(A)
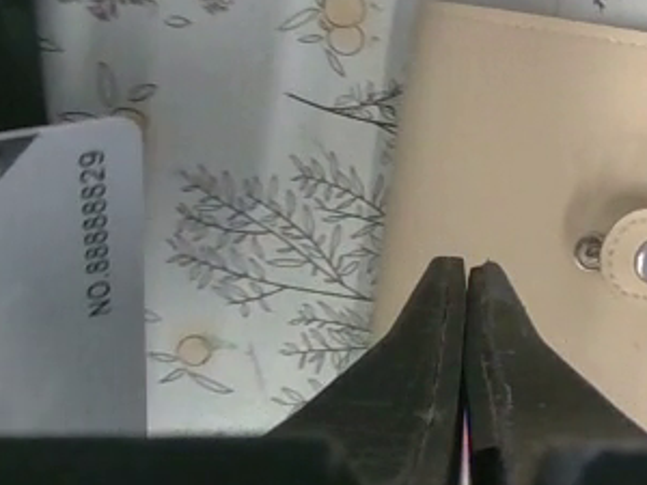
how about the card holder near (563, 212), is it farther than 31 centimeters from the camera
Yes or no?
no

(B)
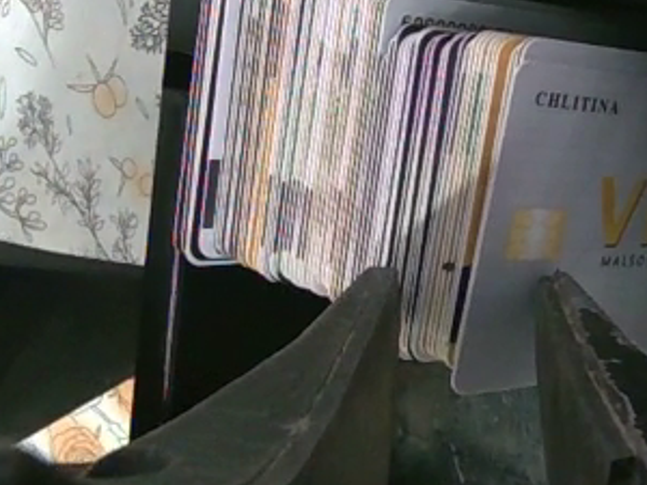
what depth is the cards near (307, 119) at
15.6 centimeters

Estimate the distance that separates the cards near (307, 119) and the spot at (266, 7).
2.0 centimeters

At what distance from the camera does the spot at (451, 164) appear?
13.8 centimeters

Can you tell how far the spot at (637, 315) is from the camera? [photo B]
15.7 centimeters

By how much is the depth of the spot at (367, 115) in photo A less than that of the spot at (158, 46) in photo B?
5.0 centimeters

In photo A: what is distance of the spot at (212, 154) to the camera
23.7 centimeters

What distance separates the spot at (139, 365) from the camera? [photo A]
12.4 centimeters

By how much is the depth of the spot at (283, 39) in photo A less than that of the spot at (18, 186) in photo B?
9.6 centimeters

